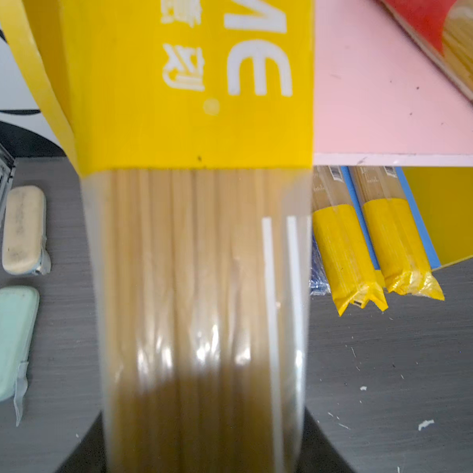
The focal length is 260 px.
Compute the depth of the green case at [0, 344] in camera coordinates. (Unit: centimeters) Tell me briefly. In camera coordinates, the green case at [0, 344] has a depth of 44.7 centimeters.
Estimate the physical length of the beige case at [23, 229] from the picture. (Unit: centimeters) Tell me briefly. Physically, the beige case at [23, 229] is about 18.0 centimeters in length.
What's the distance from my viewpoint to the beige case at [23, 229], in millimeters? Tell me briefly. The range from the camera to the beige case at [23, 229] is 528 millimeters.
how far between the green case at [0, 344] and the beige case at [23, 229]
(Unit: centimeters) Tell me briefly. Going straight from the green case at [0, 344] to the beige case at [23, 229] covers 20.0 centimeters.
